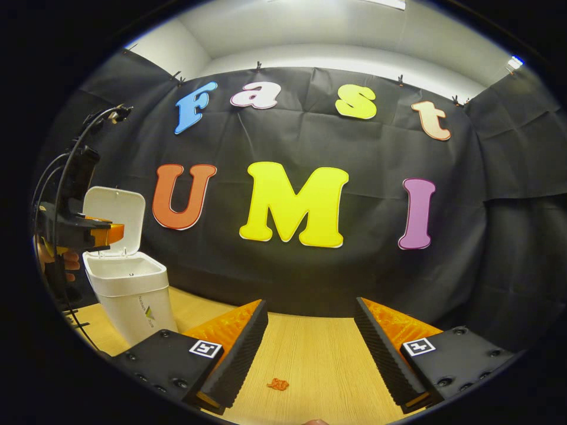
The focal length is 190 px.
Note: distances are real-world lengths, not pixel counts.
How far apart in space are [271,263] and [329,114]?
2.487 ft

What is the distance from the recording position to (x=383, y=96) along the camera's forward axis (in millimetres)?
730

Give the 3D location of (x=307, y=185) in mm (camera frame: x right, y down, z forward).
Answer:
(85, -110, 670)

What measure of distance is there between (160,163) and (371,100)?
1.128 metres

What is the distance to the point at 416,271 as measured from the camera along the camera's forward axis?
59.2 cm

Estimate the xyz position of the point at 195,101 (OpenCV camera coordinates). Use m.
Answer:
(-0.523, -0.696, 0.790)

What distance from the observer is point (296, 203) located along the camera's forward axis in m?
0.669

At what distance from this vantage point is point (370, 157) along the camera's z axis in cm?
65.4

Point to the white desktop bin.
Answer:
[132,298]

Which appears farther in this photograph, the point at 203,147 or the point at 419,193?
the point at 203,147

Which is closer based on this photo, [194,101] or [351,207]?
[351,207]

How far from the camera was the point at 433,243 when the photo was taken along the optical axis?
1.893ft

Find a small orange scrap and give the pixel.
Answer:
(278,383)

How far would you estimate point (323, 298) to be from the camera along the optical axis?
0.662m

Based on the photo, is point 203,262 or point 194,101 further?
point 194,101

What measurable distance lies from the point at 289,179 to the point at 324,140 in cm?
23.4

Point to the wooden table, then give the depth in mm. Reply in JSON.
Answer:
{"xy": [316, 349], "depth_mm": 446}

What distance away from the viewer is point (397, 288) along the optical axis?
2.009ft

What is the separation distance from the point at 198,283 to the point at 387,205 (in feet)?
2.801

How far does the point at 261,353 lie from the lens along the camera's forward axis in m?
0.408
